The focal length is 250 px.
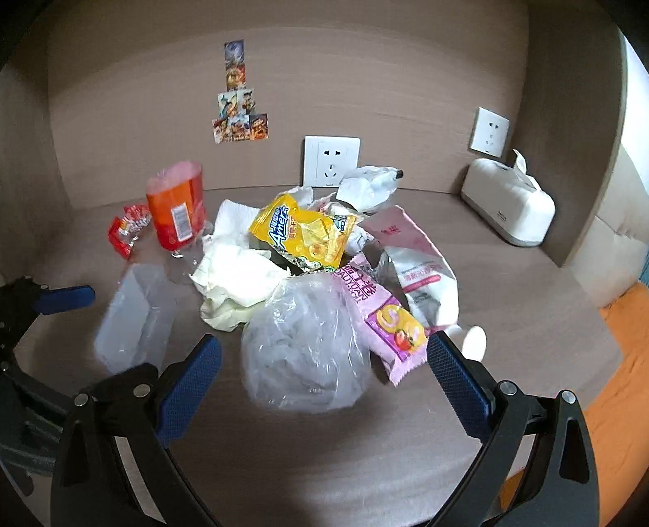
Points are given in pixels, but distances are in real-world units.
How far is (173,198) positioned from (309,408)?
18.2cm

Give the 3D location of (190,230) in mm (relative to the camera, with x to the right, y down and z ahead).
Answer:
(-115, -28, 195)

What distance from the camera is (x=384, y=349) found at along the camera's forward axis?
0.16 m

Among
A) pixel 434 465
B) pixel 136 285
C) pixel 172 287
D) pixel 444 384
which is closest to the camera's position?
pixel 444 384

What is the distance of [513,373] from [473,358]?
0.229ft

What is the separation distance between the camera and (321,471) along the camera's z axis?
0.373 ft

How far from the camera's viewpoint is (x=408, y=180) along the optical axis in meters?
0.42

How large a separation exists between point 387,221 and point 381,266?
0.05m

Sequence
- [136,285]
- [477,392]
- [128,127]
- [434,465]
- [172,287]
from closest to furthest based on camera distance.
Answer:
[477,392]
[434,465]
[136,285]
[172,287]
[128,127]

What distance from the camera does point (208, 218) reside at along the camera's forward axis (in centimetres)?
31.7

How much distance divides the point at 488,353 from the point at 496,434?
0.565 feet

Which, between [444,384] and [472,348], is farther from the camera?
[472,348]

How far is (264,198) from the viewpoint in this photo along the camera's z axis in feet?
1.19

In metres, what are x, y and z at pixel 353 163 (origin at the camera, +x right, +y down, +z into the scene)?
(0.046, -0.160, 0.379)

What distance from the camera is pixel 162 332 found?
16.8 centimetres

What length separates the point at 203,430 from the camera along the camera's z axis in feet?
0.41

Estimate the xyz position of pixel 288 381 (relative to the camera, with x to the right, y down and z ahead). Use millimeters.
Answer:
(-22, 73, 144)

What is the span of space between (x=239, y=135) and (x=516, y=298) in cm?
43.9

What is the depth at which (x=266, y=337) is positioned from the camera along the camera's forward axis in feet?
0.49

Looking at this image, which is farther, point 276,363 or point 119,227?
point 119,227

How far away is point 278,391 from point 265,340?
0.04 m

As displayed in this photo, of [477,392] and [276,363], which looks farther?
[276,363]

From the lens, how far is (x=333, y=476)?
111 mm
